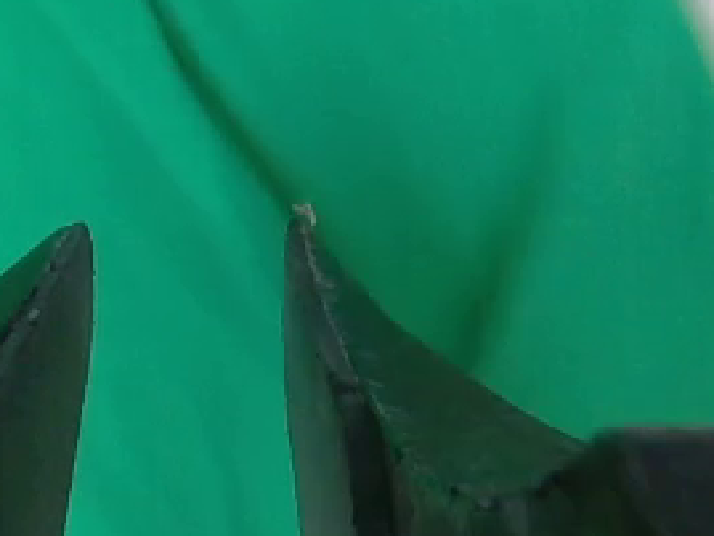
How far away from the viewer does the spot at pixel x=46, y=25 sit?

20.9 centimetres

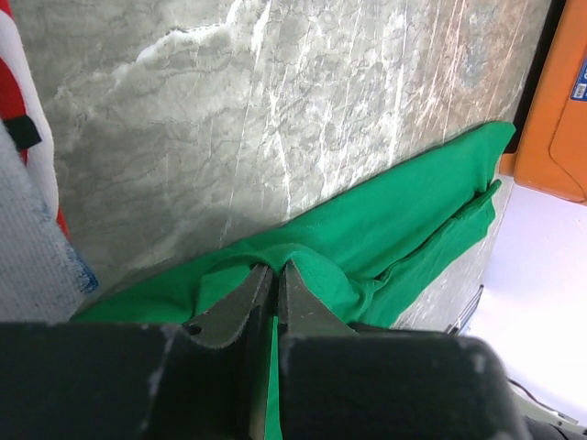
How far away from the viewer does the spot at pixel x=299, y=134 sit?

20.0 centimetres

